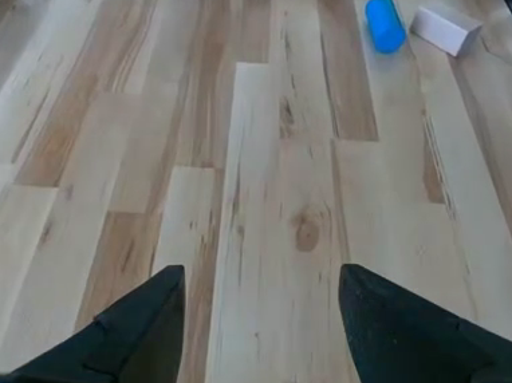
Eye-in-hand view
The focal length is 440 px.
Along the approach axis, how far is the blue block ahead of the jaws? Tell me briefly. 0.382 metres or so.
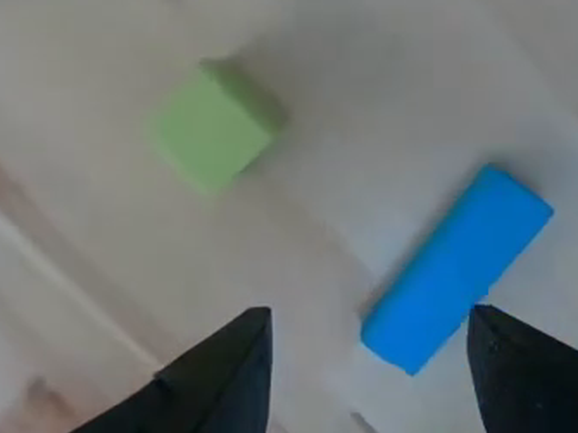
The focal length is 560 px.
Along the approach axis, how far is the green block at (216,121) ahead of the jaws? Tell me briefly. 0.069 metres or so.
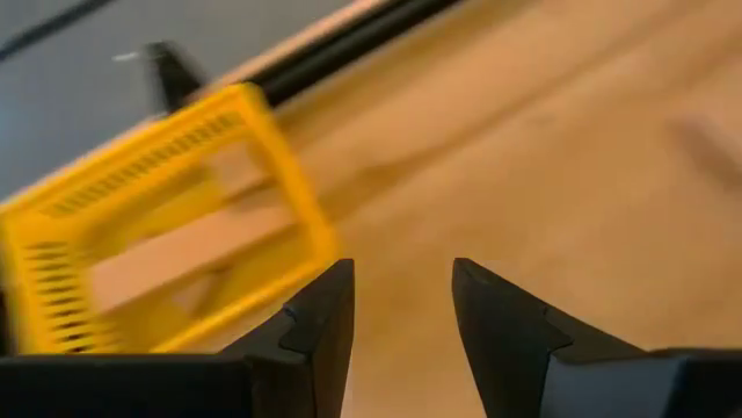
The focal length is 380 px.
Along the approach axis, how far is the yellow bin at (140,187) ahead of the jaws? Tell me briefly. 0.122 metres or so.
